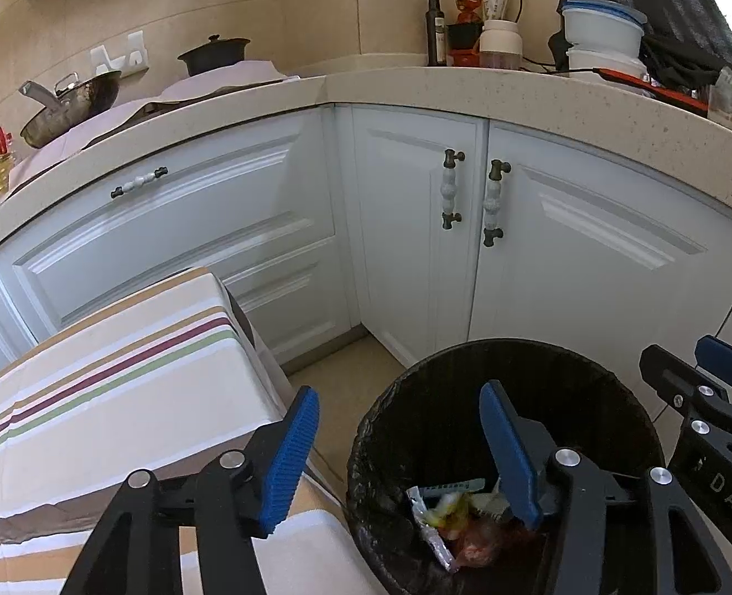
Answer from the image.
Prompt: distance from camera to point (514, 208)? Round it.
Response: 38 centimeters or so.

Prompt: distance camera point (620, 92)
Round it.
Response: It's about 18 centimeters away.

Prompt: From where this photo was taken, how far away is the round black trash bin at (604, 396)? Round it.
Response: Roughly 26 centimeters.

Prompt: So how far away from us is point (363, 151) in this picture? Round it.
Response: Somewhere near 62 centimeters.

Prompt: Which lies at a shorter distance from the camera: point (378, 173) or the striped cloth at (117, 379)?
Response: The striped cloth at (117, 379) is closer.

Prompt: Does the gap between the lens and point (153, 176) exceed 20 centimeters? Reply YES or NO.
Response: YES

